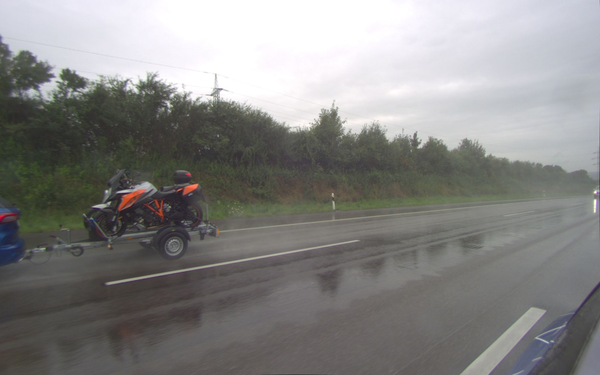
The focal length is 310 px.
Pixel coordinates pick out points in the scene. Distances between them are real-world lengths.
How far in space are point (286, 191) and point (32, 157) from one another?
14061 millimetres

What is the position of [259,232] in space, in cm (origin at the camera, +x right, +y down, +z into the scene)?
(-108, 139, 923)

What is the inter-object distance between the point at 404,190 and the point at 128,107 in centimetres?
2486

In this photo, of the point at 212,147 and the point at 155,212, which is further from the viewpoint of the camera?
the point at 212,147

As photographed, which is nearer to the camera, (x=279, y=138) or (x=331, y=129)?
(x=279, y=138)

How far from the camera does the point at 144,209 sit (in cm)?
608

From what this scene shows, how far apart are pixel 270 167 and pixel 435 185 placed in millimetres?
20488

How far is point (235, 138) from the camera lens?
2172cm

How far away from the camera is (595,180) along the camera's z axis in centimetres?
165

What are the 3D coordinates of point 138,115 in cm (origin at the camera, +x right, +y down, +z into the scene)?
(-892, -375, 1762)

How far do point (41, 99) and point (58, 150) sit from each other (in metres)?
2.50

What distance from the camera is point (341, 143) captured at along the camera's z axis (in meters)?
32.5

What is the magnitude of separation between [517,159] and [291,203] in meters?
61.4

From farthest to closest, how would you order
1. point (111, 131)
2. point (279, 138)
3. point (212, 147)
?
1. point (279, 138)
2. point (212, 147)
3. point (111, 131)

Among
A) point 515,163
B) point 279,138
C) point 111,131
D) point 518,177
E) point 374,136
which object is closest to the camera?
point 111,131

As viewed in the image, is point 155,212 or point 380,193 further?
point 380,193

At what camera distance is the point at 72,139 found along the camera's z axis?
15.9 m

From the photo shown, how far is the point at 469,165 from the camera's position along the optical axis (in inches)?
1815

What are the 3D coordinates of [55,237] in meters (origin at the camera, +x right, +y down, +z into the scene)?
(-3.89, 0.83, 5.03)

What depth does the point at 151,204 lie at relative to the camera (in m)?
6.27

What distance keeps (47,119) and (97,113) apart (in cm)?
220

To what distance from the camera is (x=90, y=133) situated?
16954 mm

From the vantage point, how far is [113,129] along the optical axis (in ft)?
57.5
